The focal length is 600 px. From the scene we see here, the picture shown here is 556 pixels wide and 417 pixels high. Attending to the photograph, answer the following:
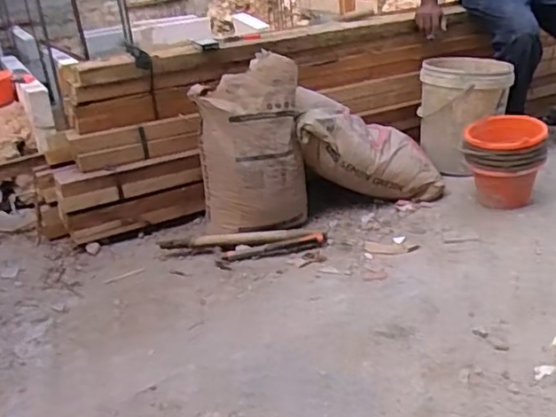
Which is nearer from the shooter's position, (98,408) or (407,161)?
(98,408)

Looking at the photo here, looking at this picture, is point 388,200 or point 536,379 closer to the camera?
point 536,379

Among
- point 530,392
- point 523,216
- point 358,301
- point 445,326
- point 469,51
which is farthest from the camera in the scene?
point 469,51

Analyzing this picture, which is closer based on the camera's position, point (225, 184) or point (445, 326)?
point (445, 326)

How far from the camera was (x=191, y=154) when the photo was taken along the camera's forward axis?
2.175m

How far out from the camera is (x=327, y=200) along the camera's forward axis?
2.171 metres

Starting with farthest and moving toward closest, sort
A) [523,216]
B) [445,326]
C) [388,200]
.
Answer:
[388,200] > [523,216] > [445,326]

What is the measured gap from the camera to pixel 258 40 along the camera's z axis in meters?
2.238

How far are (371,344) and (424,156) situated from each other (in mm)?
1009

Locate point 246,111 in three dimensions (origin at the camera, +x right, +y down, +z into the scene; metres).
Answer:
(-0.097, -0.305, 1.877)

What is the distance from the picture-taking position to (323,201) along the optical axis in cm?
216.9

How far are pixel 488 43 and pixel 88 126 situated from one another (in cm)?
163.3

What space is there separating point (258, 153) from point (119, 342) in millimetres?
711

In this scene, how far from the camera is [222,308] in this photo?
5.325 feet

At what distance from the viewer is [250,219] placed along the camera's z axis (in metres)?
1.969

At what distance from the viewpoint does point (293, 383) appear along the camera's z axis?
4.028 feet

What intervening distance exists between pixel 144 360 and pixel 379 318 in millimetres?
555

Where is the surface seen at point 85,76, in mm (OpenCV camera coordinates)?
(-634, -434, 1982)

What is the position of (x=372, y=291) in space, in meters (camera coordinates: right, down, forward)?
(0.246, 0.215, 1.541)

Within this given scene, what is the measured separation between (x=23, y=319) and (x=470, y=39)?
198.9 centimetres

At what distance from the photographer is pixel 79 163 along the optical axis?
2.106 meters

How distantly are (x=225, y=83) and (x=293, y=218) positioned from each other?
1.623 feet

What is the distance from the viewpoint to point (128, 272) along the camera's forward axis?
1.886 metres
